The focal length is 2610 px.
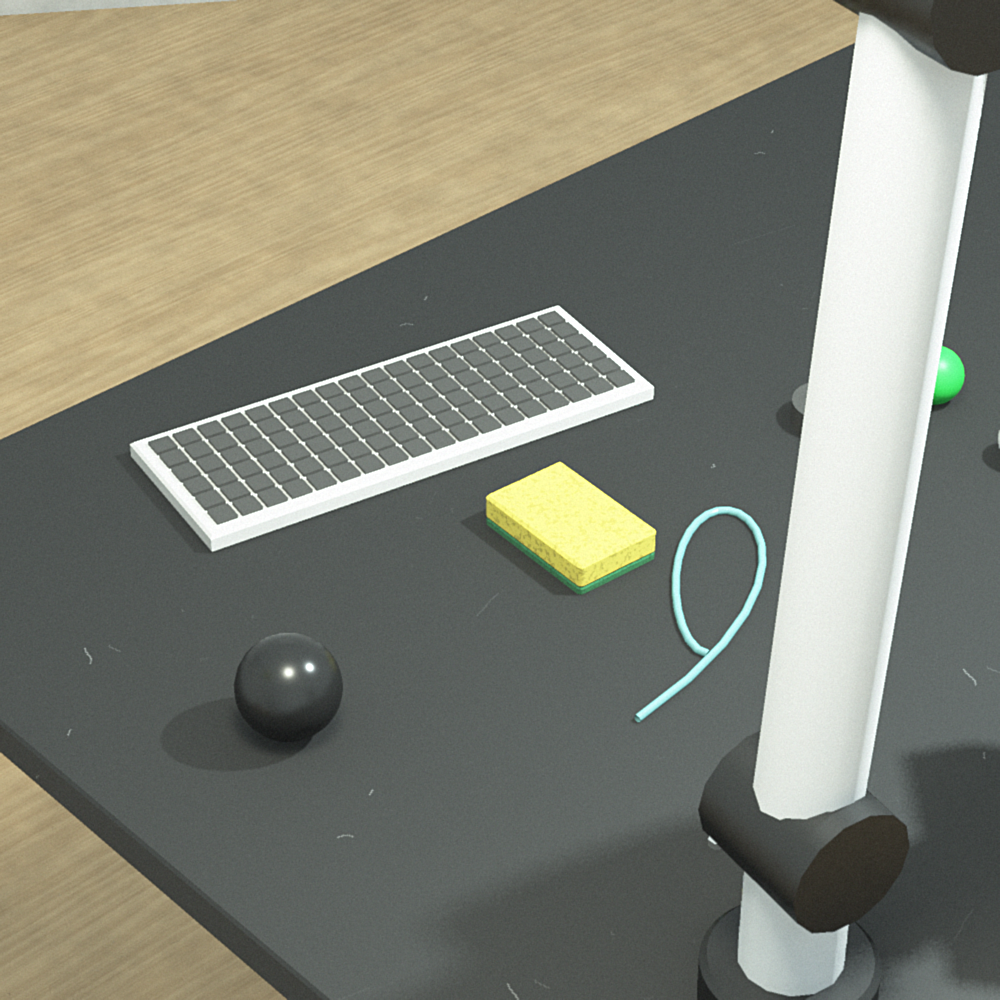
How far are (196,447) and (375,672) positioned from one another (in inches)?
10.33

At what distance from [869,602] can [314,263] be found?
2545 mm

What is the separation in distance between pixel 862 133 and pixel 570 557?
25.38 inches

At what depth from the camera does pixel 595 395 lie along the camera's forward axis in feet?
6.215

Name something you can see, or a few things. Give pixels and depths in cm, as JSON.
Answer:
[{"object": "keyboard", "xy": [386, 426], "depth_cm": 185.8}, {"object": "sponge", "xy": [570, 528], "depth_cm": 174.8}]

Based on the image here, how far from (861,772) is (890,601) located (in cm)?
10.7

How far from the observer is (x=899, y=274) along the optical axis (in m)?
1.143

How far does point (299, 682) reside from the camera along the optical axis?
157.0 centimetres

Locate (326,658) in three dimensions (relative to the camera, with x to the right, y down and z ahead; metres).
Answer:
(-0.105, 0.096, 1.588)

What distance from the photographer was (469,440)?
1849 mm

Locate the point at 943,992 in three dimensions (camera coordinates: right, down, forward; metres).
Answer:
(0.245, 0.272, 1.445)

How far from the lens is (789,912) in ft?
4.367

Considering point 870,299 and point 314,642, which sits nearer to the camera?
point 870,299

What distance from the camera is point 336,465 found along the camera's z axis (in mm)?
1823

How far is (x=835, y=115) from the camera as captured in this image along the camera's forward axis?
2.273 m

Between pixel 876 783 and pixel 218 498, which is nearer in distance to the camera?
pixel 876 783

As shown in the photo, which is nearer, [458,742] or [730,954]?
[730,954]

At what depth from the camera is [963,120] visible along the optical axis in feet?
3.633
